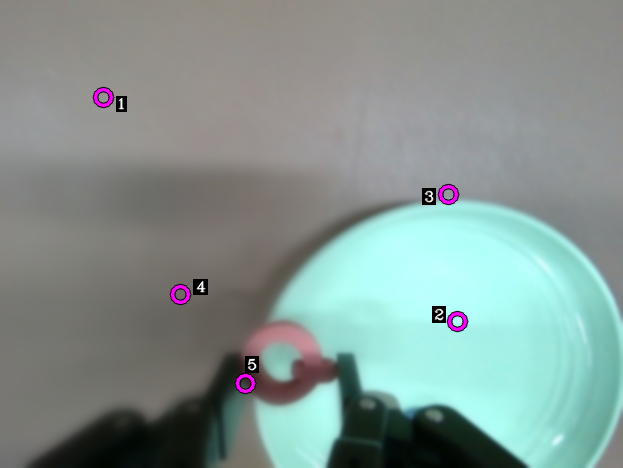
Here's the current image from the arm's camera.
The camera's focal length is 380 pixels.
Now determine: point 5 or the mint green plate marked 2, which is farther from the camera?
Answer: the mint green plate marked 2
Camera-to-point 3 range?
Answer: 20.6 centimetres
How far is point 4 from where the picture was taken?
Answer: 21.0 centimetres
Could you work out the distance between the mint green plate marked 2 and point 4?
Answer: 15.6 centimetres
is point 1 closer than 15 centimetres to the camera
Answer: nope
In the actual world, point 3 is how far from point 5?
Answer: 14.1 centimetres
